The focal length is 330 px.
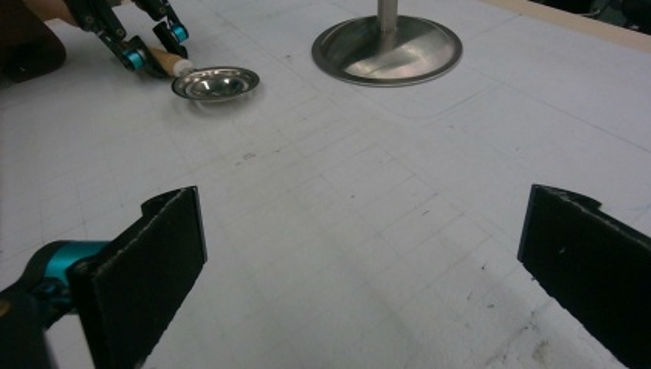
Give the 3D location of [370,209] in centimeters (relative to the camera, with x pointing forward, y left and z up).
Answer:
(19.8, -2.8, -1.5)

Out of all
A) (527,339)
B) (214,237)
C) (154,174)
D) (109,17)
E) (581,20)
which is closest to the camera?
(527,339)

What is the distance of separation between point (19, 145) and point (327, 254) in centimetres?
27.9

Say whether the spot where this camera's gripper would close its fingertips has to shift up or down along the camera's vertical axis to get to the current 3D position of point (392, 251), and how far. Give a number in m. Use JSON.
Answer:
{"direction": "down", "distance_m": 0.027}

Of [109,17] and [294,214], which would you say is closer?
[294,214]

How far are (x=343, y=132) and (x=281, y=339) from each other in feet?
0.49

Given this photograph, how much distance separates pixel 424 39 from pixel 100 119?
0.31 meters

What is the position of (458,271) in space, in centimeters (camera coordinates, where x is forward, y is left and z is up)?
(16.7, -6.8, -4.3)

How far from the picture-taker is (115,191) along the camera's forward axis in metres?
0.23

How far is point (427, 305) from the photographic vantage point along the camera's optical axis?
0.16 metres

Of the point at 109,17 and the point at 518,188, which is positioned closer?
the point at 518,188

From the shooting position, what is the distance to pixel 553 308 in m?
0.15

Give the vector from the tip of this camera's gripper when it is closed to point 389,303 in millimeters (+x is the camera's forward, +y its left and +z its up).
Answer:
(46, -22, -48)

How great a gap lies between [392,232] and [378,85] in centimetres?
14.8

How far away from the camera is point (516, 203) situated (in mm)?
192

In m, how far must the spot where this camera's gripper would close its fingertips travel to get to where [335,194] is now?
0.10

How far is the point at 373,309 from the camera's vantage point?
15.7 cm

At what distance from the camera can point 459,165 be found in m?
0.22

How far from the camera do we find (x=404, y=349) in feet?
0.47

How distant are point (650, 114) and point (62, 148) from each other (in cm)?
44.1

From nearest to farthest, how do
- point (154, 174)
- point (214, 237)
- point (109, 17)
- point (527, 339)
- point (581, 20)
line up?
point (527, 339)
point (214, 237)
point (154, 174)
point (109, 17)
point (581, 20)

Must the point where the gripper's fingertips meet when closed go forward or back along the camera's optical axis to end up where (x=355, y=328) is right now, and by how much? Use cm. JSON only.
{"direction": "forward", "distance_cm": 3.9}

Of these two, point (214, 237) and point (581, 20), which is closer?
point (214, 237)

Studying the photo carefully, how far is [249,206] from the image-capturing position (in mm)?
206

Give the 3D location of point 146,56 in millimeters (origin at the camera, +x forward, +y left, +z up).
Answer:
(300, 161, 117)

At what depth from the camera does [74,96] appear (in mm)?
318

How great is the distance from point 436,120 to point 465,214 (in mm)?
88
